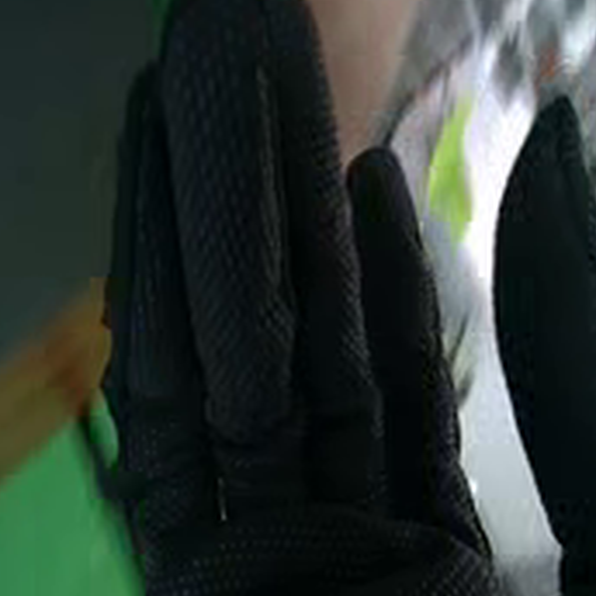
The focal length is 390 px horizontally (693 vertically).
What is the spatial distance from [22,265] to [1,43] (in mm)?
99

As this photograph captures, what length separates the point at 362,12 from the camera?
40.7 cm

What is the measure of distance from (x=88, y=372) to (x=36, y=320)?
88 millimetres

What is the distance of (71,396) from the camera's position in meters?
0.389

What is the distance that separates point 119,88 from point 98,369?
19.9 centimetres

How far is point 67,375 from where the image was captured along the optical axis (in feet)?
1.205

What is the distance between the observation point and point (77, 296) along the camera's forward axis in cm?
32.4

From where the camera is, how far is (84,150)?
10.37 inches

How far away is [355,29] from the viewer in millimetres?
413

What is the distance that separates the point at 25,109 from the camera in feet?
0.742

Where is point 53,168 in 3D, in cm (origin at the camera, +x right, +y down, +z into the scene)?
(-15.3, -4.6, 25.4)

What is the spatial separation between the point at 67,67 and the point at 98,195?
6.7cm

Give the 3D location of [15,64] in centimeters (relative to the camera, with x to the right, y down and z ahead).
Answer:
(-14.6, -6.8, 21.2)

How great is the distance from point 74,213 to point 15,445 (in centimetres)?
17.2

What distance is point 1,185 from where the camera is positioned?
237 millimetres

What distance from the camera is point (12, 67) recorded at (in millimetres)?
212

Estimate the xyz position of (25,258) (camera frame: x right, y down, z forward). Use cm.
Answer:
(-18.4, -1.5, 27.2)
